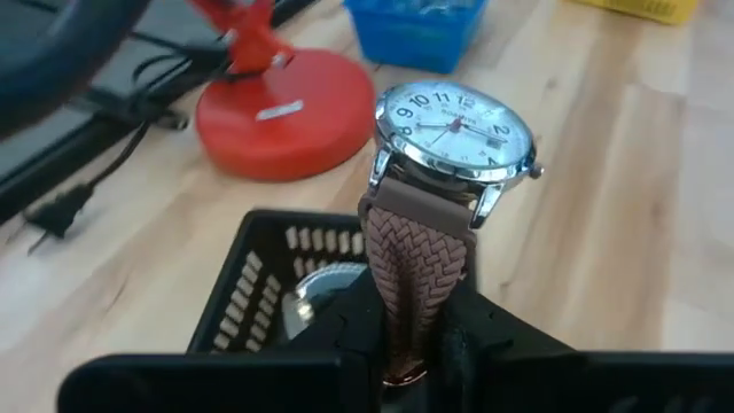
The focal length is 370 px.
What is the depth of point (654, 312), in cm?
19.6
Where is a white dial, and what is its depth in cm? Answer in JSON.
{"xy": [444, 116], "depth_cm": 7.6}
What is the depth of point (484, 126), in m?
0.075
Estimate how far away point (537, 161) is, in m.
0.269
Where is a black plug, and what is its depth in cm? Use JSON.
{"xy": [52, 217], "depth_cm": 23.8}
